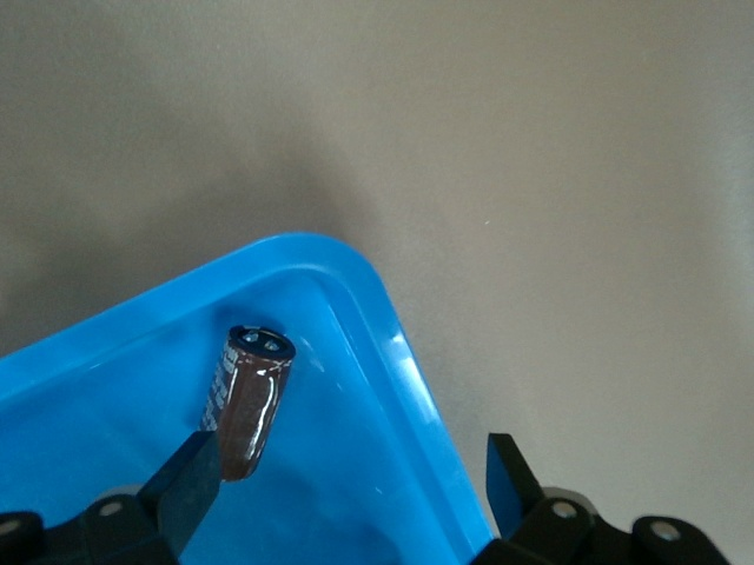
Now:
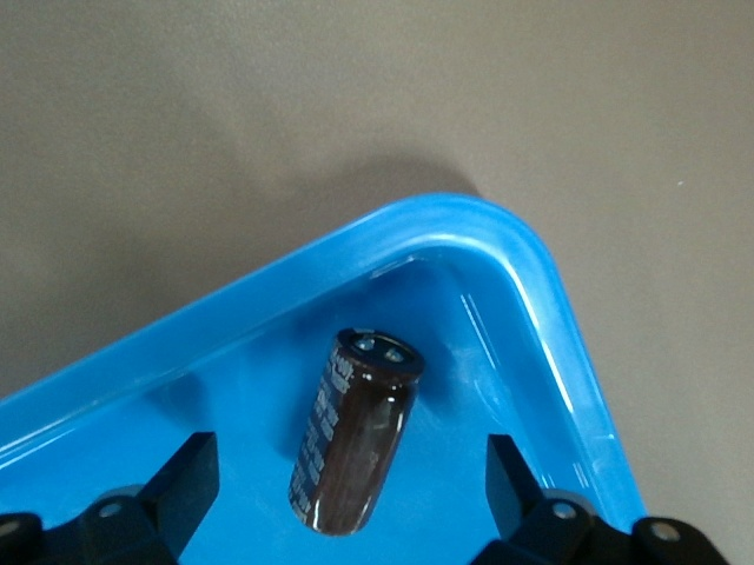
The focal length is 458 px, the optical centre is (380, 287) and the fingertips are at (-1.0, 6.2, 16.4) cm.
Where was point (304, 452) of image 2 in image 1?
[203, 419]
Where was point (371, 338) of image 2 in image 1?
[256, 332]
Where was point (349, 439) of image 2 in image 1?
[235, 407]
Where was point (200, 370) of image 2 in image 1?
[120, 356]
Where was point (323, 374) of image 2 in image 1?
[218, 360]
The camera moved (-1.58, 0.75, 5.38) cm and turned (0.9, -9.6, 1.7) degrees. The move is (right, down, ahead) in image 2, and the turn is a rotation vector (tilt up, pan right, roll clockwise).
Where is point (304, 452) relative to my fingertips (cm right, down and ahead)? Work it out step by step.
Same point in image 1: (203, 419)
Lens distortion: small
With the camera's turn undone = (203, 419) rotated by (-0.9, 9.6, -1.7) degrees = (290, 424)
Parallax in y = 424 - 452 = -28 px
Pixels from centre = 424 - 287 = 137 px
Depth = (focal length · move down - pixels from centre · move ahead) / parallax = (458 · 0.75 - 137 · 5.38) / (-28) = (343.5 - 737.06) / (-28) = -393.56 / (-28) = 14.1 cm
Right of the camera = (x - centre x) · depth / focal length = (304 - 380) · 14.1 / 458 = -2.3 cm
Down from the camera = (y - centre y) · depth / focal length = (452 - 287) · 14.1 / 458 = 5.1 cm
From the fingertips = (right, down, depth) - fingertips = (-2.3, 5.1, 14.1) - (-1.0, 6.2, 16.4) = (-1.3, -1.1, -2.3) cm
Between the fingers? maybe
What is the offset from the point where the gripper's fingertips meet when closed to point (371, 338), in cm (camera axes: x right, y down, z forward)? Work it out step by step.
Same point in image 1: (256, 332)
Lens distortion: small
With the camera's turn undone = (256, 332) rotated by (-0.9, 9.6, -1.7) degrees = (337, 340)
Parallax in x = 337 - 371 = -34 px
Pixels from centre = 337 - 380 = -43 px
Depth = (focal length · move right - pixels from centre · move ahead) / parallax = (458 · (-1.58) - (-43) · 5.38) / (-34) = (-723.64 - (-231.34)) / (-34) = -492.3 / (-34) = 14.5 cm
Right of the camera = (x - centre x) · depth / focal length = (371 - 380) · 14.5 / 458 = -0.3 cm
Down from the camera = (y - centre y) · depth / focal length = (338 - 287) · 14.5 / 458 = 1.6 cm
From the fingertips = (right, down, depth) - fingertips = (-0.3, 1.6, 14.5) - (-1.0, 6.2, 16.4) = (0.7, -4.6, -1.9) cm
Between the fingers? no
